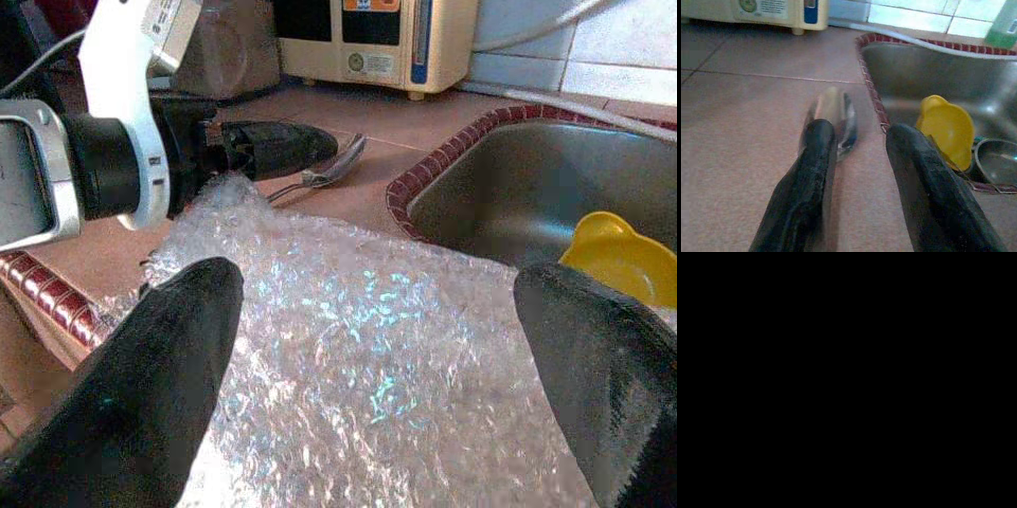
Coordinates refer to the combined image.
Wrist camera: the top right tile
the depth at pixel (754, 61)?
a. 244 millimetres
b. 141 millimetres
a

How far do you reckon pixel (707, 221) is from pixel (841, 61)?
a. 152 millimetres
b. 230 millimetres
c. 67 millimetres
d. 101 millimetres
b

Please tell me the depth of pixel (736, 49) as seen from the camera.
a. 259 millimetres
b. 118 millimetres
a

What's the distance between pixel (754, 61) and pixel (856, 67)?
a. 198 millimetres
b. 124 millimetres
b

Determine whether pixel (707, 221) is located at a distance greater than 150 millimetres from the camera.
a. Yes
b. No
b

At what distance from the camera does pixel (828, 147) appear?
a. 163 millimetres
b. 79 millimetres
b

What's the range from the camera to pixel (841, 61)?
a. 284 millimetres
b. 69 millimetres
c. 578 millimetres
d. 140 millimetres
a

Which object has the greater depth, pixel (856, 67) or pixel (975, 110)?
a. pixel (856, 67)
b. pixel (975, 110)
b

